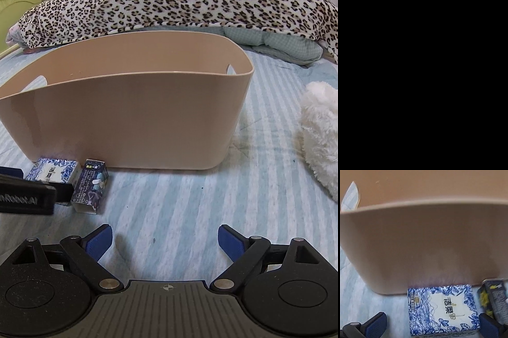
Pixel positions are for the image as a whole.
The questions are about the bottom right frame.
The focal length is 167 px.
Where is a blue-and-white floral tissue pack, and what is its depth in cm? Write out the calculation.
Location: (444, 311)
Endpoints: (408, 315), (476, 309)
Span in pixels = sqrt((476 - 408)^2 + (315 - 309)^2) = 68 px
Actual span: about 6.1 cm
Depth = focal length * actual span / span in pixels = 167 * 6.1 / 68 = 15.0 cm
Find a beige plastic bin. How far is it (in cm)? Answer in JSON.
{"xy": [455, 240], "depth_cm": 10.5}
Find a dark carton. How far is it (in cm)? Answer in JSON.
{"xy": [498, 301], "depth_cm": 15.1}
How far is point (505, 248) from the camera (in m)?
0.123
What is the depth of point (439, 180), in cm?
24.9
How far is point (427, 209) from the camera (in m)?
0.080
